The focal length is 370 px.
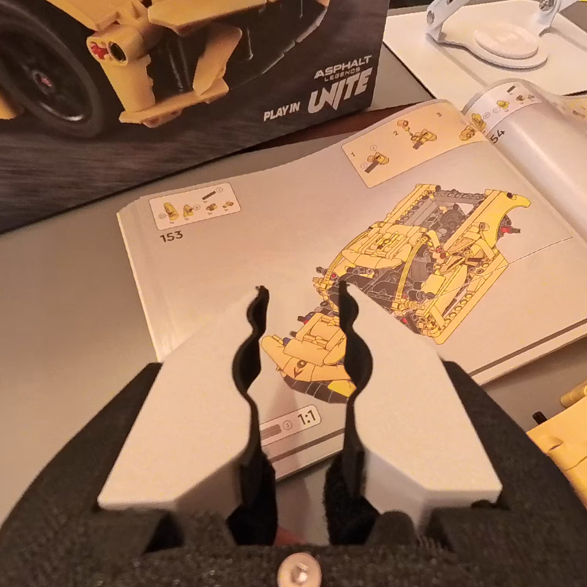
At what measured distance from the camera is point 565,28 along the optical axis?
1.328 feet

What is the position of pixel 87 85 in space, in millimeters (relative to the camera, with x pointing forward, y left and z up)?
(203, 105, 104)

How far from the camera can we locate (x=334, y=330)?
20.2cm

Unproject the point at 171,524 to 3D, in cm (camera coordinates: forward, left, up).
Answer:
(6.0, 2.0, -4.0)

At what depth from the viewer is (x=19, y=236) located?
0.768 ft

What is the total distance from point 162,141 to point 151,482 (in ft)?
0.75

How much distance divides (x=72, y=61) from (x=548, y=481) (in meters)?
0.25

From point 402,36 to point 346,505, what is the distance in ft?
1.39

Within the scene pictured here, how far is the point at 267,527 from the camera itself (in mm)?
153

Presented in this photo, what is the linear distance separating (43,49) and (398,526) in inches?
9.30

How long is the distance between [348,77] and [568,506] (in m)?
0.29

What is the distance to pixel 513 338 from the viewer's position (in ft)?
0.63

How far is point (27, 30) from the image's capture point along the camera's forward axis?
0.582 ft

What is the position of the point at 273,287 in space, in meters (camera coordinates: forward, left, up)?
(0.217, 0.011, 0.001)

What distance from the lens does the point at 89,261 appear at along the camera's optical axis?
0.743 ft

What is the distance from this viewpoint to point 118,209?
9.82 inches

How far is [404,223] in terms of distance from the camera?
236 millimetres
